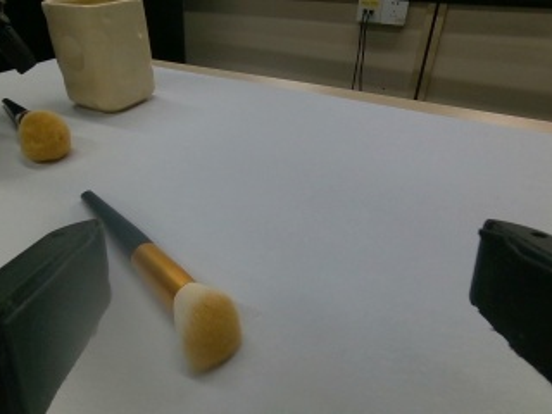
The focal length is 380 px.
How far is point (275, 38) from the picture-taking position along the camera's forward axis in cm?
152.6

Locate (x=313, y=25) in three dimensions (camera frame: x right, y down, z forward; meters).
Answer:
(0.140, -0.696, 1.438)

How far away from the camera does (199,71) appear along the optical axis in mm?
598

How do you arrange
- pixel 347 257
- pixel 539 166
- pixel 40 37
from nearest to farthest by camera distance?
pixel 347 257, pixel 539 166, pixel 40 37

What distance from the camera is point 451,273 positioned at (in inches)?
8.44

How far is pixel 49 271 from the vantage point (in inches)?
2.54

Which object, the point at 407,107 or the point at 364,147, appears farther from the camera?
the point at 407,107

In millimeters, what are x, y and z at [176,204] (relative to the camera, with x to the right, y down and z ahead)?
(-71, -2, 263)

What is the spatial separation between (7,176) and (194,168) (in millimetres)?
150

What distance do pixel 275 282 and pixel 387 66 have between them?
1.40m

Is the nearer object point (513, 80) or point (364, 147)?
point (364, 147)

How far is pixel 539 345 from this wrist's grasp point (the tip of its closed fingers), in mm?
64

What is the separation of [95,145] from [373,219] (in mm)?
256

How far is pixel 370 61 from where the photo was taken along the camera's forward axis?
56.29 inches

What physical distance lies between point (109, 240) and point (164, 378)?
0.10m

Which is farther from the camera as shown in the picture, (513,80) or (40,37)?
(513,80)

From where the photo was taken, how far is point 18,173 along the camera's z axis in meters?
0.29

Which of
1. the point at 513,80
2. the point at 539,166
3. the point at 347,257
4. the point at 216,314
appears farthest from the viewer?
the point at 513,80

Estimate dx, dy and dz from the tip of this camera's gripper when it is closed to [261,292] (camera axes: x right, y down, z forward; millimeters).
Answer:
(-10, 37, 86)

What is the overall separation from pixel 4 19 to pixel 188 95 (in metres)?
0.19

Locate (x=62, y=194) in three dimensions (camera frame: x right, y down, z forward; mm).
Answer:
(-160, -10, 271)

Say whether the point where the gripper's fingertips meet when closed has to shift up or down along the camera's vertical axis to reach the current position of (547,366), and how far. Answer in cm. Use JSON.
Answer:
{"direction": "down", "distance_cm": 2.1}

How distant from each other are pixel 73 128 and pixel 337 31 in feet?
4.18

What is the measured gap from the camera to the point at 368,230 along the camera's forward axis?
0.802ft

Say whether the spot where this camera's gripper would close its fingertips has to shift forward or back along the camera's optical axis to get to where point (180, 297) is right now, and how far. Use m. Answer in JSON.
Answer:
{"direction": "forward", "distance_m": 0.051}

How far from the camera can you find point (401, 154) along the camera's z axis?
33.3 cm

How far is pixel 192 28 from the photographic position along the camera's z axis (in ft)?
5.42
